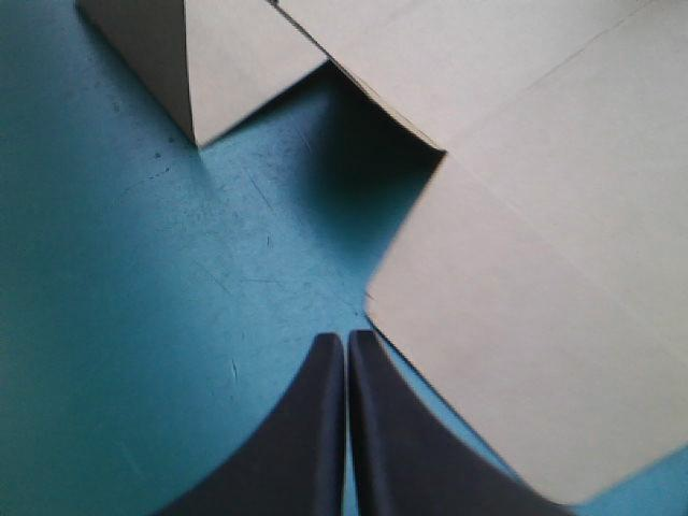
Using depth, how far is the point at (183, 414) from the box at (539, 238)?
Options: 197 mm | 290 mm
197 mm
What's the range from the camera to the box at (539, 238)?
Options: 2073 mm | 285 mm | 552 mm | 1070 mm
285 mm
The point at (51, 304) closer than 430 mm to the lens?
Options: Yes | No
Yes
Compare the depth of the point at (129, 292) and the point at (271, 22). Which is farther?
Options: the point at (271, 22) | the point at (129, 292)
the point at (271, 22)
